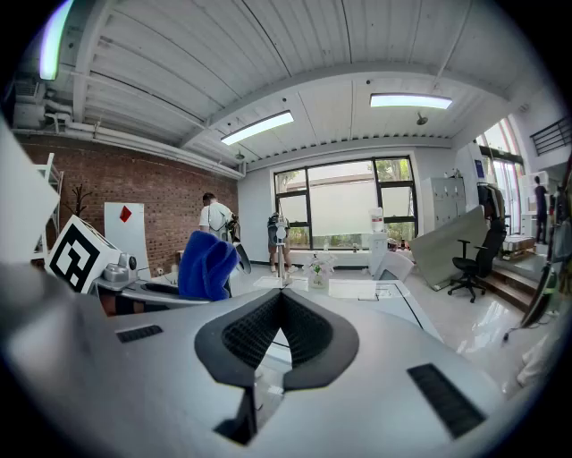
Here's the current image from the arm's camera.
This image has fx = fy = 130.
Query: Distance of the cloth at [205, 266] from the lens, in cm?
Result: Around 14.5cm
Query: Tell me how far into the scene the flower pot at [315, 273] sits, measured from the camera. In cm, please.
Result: Around 67.3cm
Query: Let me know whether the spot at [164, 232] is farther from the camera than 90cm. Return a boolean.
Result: True
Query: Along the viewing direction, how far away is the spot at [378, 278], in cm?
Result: Around 103.0cm
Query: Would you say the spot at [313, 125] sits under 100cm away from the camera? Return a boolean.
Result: False
